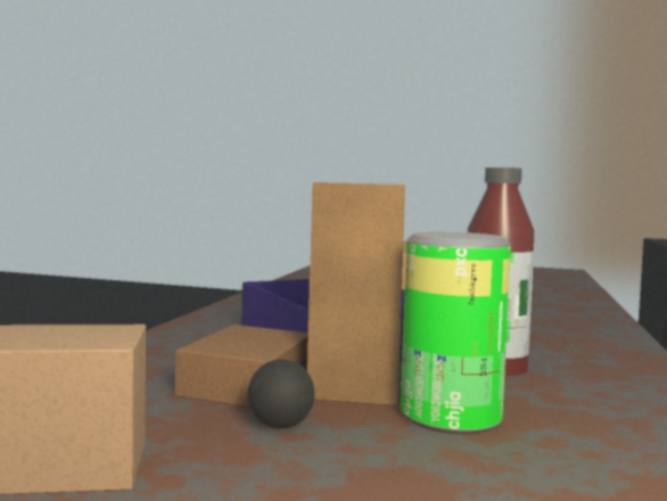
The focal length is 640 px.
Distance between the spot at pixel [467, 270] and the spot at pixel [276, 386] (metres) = 0.135
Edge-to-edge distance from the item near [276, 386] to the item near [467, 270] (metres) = 0.061
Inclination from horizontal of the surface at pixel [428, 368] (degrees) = 90
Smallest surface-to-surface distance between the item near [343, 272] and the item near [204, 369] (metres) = 0.005
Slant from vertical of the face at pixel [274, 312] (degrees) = 0
